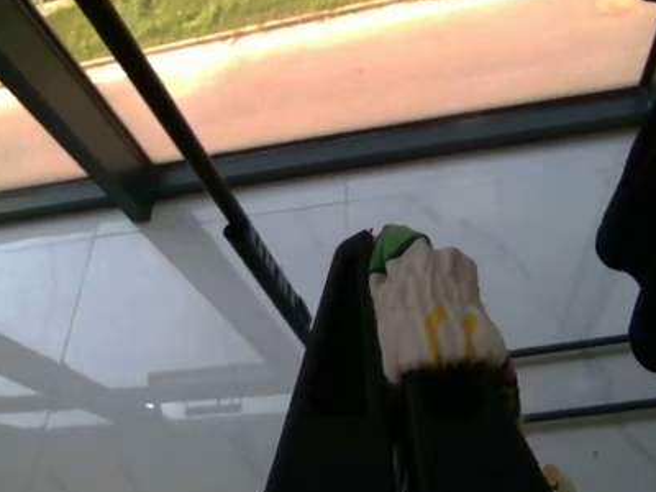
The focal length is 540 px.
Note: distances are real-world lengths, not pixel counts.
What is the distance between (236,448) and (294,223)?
480mm

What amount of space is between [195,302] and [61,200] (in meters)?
0.449

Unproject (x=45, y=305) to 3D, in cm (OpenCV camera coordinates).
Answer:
(-64.0, 13.6, 120.9)

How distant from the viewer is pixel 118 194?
1.162 m

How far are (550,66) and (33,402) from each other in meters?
1.293

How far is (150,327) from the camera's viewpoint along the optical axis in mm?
1140

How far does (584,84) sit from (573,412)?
677 millimetres

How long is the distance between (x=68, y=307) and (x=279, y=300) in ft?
2.450

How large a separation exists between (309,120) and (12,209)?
2.507 feet

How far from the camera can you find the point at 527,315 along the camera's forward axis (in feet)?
3.320

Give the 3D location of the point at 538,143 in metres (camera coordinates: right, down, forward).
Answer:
(0.452, -0.219, 1.151)

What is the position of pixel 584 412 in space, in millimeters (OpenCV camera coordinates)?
(445, 289, 916)

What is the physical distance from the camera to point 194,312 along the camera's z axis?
113.9cm

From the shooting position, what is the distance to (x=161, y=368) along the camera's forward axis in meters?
1.097

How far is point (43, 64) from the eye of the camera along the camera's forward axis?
96.3cm

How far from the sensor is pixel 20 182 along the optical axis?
4.430 ft

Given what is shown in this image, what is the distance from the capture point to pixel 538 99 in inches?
45.82

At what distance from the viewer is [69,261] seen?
1.251 metres
